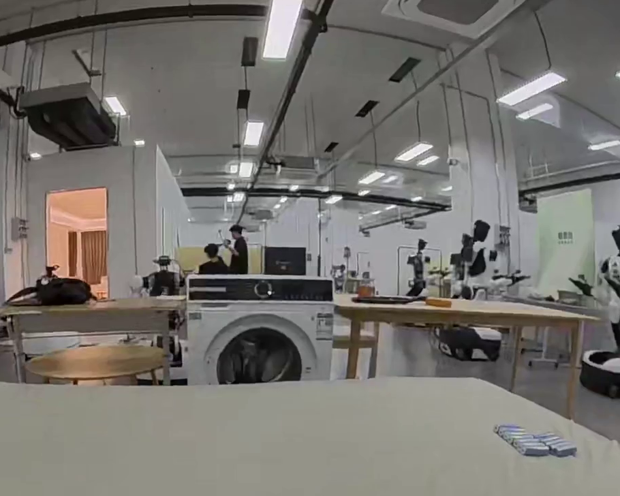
the spot at pixel (x=503, y=146) z distance from camera:
6.75 metres
the spot at pixel (x=504, y=266) z distance from camera:
6.52 metres
the spot at pixel (x=213, y=60) z distance from camera:
7.38 metres
the spot at pixel (x=289, y=250) z distance from camera:
8.22 metres
the spot at pixel (x=313, y=168) z distance from camera:
8.81 metres
the spot at pixel (x=488, y=214) z distance from camera:
6.60 metres
the spot at pixel (x=255, y=405) distance to camera:
0.80 metres
